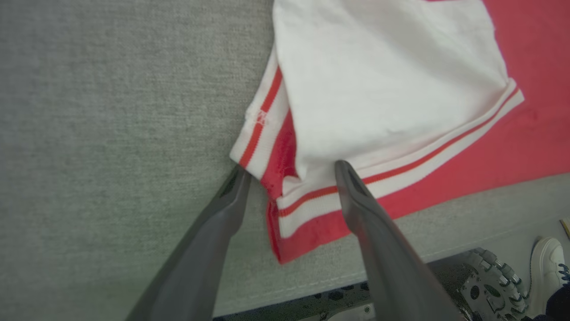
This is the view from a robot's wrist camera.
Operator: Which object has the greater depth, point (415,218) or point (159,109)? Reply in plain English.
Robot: Point (415,218) sits farther back.
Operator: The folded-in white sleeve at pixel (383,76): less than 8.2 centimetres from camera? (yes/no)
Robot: no
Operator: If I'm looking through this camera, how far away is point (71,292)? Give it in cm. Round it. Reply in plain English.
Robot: About 8 centimetres from the camera.
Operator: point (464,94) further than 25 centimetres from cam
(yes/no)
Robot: no
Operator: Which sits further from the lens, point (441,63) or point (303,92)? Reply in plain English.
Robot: Probably point (441,63).
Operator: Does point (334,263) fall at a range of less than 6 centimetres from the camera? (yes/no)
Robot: no
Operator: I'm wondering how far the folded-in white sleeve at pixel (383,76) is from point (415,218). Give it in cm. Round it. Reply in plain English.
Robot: It comes to 9 centimetres.
